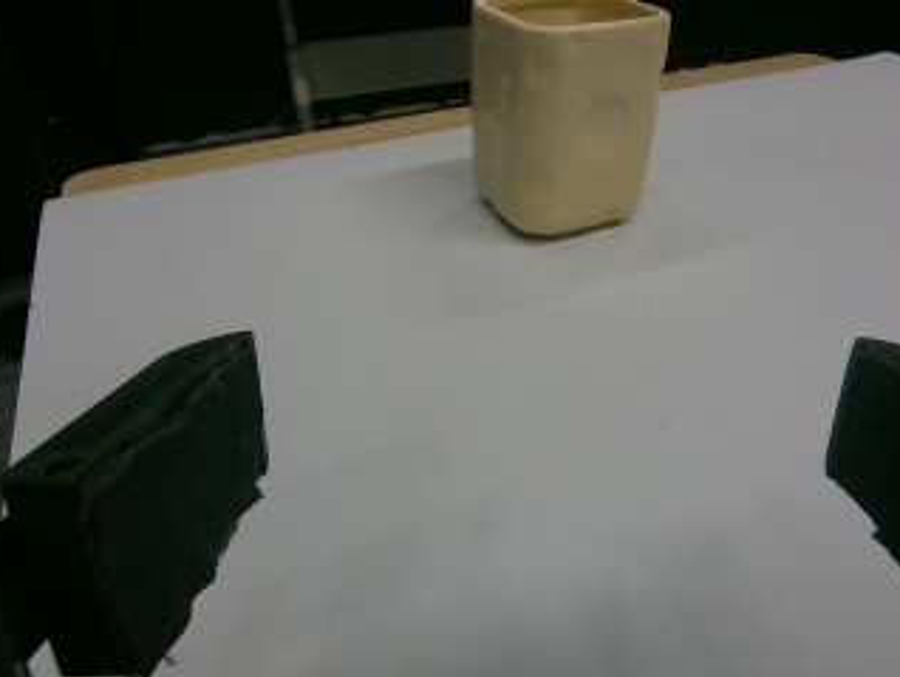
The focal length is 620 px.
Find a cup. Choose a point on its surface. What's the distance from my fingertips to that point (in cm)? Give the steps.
Where the fingertips would meet: at (541, 381), depth: about 11.4 cm
Cup: at (567, 52), depth: about 27.9 cm
Ahead = object depth - fingertip depth = 27.9 - 11.4 = 16.5 cm
Right of the fingertips: about 2.6 cm
Down from the fingertips: about -13.9 cm
Straight-line distance = sqrt(ahead^2 + right^2 + down^2) = sqrt(16.5^2 + 2.6^2 + (-13.9)^2) = 21.7 cm
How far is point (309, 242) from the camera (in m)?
0.345
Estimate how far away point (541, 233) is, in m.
0.341
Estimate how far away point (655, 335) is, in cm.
28.1
